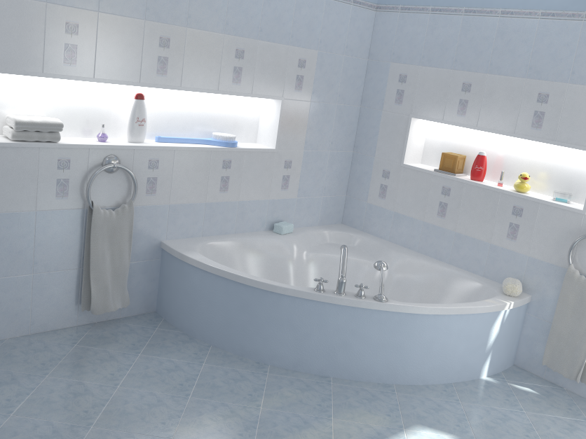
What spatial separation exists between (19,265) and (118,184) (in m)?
0.64

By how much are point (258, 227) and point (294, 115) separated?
778 millimetres

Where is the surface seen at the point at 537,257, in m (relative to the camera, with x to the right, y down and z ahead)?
(1.41, 0.22, 3.57)

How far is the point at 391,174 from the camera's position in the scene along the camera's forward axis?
14.2 ft

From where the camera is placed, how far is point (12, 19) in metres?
2.80

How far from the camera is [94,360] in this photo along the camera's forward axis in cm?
309

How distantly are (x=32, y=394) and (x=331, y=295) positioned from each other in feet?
4.72

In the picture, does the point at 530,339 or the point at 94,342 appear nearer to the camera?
the point at 94,342

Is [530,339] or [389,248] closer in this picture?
[530,339]

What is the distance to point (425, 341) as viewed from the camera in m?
3.25

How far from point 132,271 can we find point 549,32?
2.71 m

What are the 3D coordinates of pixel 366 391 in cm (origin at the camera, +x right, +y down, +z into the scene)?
(37, 87, 317)

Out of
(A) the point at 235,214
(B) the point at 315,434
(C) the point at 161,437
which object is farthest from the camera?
(A) the point at 235,214

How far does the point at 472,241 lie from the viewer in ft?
12.7

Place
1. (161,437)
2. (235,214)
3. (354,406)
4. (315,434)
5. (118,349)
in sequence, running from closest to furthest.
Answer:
(161,437), (315,434), (354,406), (118,349), (235,214)

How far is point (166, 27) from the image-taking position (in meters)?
3.31

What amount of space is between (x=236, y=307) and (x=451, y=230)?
1533 mm

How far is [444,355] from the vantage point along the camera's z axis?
3.31m

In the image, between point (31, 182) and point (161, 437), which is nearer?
point (161, 437)

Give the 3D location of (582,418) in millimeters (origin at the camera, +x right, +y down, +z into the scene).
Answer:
(1494, 1026, 3198)

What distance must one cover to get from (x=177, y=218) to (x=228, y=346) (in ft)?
2.73

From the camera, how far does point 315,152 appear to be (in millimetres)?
4305

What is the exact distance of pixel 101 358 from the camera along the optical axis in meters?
3.13
